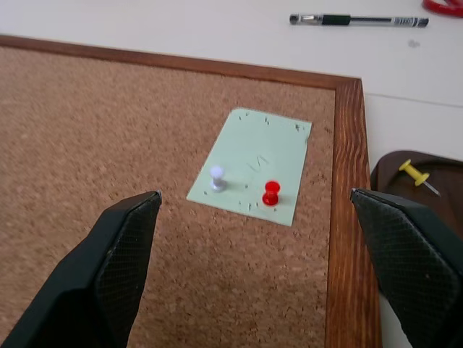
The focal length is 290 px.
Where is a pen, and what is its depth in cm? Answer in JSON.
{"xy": [319, 19], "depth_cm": 30.7}
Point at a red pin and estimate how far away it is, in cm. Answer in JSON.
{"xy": [272, 186], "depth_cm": 13.4}
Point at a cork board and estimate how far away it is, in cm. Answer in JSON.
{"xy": [97, 133], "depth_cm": 16.9}
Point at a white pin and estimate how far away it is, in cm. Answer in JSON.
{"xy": [218, 184], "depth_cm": 13.7}
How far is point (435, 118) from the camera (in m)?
0.194
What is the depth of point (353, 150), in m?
0.155
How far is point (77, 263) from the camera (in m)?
0.060
